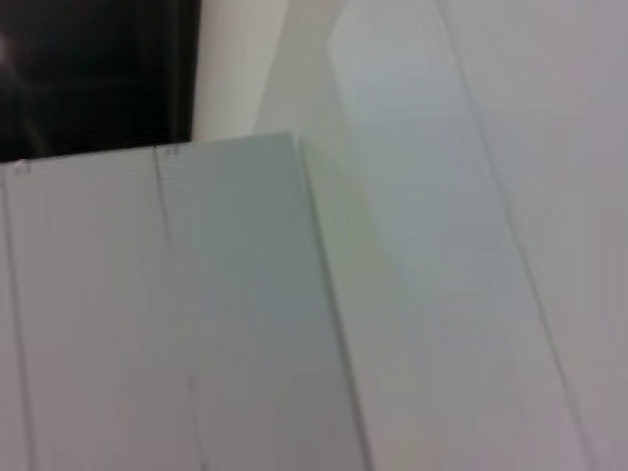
Question: What's the z-distance of the surface at (545, 79) from the camera (centimetres)? Number only.
Answer: 62.4

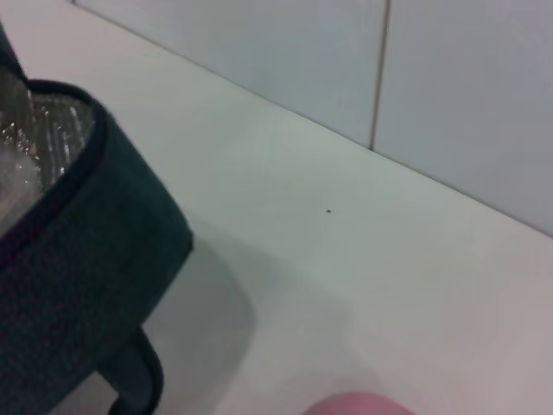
Question: What's the z-distance of the surface at (126, 98) from the camera (centimetres)? Number only.
Answer: 45.1

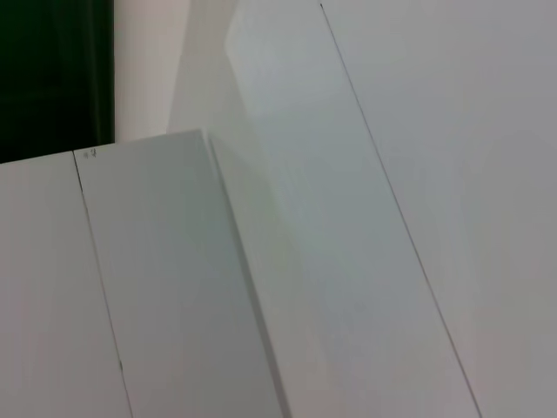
Question: What's the z-distance of the surface at (124, 66) from the camera (centimetres)? Number only.
Answer: 260.2

